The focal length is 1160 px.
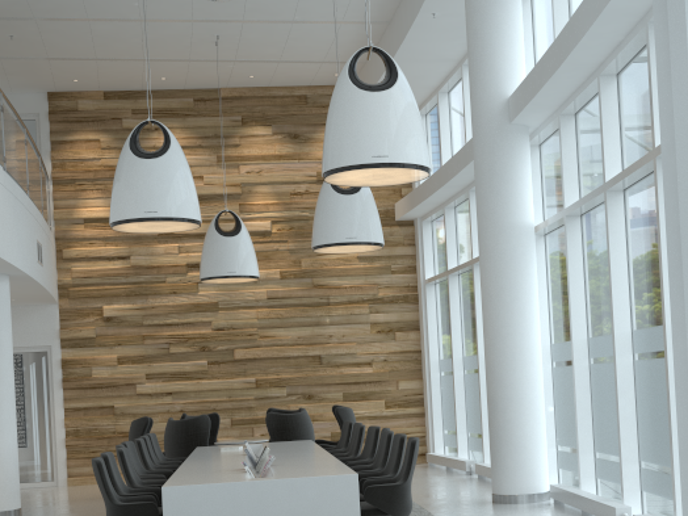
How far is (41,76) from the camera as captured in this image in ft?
64.4

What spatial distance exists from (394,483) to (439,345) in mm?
10924

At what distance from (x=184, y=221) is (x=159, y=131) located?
9532 mm

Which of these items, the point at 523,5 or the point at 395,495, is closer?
the point at 395,495

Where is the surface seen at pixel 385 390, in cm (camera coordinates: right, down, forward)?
(72, 232, 2028)

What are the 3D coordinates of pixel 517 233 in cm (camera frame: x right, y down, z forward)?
(196, -28, 1312)

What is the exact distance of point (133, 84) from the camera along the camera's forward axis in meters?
20.3

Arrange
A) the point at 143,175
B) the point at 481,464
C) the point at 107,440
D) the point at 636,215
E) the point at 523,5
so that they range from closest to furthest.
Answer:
the point at 636,215
the point at 143,175
the point at 523,5
the point at 481,464
the point at 107,440

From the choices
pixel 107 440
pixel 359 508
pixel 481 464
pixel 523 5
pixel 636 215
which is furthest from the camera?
pixel 107 440

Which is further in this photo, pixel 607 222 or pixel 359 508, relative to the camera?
pixel 607 222

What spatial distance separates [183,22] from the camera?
674 inches

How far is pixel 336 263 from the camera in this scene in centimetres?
2050

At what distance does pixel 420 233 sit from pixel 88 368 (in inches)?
241

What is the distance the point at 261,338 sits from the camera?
20.3 meters

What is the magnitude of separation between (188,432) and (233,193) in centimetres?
585

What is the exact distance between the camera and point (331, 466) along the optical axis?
9.98 m

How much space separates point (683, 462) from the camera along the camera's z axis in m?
3.89

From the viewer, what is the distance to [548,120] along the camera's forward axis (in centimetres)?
1305

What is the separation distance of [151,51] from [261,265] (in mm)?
4104

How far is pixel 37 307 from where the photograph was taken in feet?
66.2

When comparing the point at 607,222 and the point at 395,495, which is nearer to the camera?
the point at 395,495

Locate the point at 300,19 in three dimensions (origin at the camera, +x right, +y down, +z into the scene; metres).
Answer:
(-0.61, -3.39, 17.11)

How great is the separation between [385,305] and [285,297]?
68.5 inches
